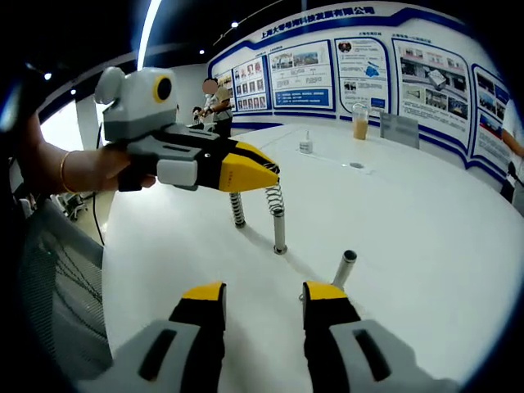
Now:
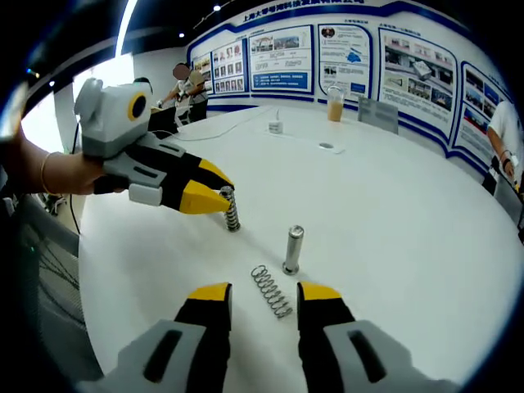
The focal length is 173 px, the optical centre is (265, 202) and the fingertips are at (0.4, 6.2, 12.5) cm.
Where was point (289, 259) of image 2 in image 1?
[337, 281]
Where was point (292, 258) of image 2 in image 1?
[341, 280]
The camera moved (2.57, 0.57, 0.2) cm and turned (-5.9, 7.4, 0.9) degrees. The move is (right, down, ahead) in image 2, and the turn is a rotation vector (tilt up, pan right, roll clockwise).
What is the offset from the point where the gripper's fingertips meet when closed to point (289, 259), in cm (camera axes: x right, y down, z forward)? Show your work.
Same point in image 1: (337, 281)
Lens distortion: too large to triangulate
Estimated depth ≈ 14.3 cm
Right of the camera ≈ 2.1 cm
Down from the camera ≈ 4.9 cm
From the fingertips = (right, down, depth) - fingertips = (2.1, 4.9, 14.3) - (0.4, 6.2, 12.5) = (1.7, -1.3, 1.8) cm
Between the fingers? no
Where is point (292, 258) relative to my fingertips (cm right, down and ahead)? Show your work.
Same point in image 1: (341, 280)
Lens distortion: too large to triangulate
Estimated depth ≈ 14.1 cm
Right of the camera ≈ 2.3 cm
Down from the camera ≈ 4.8 cm
From the fingertips = (right, down, depth) - fingertips = (2.3, 4.8, 14.1) - (0.4, 6.2, 12.5) = (1.9, -1.4, 1.6) cm
Between the fingers? no
